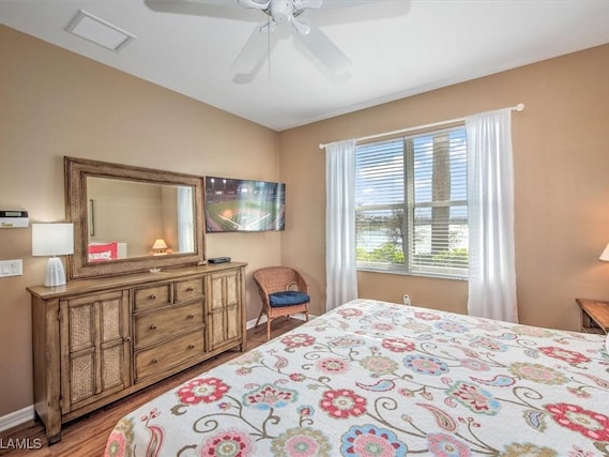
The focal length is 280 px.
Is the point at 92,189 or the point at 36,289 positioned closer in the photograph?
the point at 36,289

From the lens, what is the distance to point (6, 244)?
2.01 meters

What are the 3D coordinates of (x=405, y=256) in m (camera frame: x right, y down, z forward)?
(1.17, 0.32, 3.24)

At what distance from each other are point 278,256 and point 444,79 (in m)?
2.98

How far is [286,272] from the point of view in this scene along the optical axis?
12.9 ft

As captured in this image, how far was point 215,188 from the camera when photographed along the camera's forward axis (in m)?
3.28

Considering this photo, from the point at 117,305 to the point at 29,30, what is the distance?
208 centimetres

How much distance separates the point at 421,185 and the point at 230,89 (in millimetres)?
2303

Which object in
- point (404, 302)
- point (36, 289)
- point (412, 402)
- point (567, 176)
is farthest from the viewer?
point (404, 302)

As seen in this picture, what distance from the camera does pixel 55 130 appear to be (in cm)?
222

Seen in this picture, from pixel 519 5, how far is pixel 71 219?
3.61 m

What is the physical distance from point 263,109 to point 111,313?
2.66 meters

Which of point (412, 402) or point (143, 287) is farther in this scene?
point (143, 287)

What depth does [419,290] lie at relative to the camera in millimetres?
3119

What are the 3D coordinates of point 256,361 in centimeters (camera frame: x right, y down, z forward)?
(-23, 64, 137)

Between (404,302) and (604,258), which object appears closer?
(604,258)

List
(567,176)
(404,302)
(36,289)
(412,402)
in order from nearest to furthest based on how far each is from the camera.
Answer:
(412,402), (36,289), (567,176), (404,302)

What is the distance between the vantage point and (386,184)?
11.0 ft

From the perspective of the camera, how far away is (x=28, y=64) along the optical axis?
2104 mm

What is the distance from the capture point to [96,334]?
203 centimetres

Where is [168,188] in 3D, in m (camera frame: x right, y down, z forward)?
(-1.39, -0.41, 2.92)

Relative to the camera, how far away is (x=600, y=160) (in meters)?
2.25

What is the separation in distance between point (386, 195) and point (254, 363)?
258cm
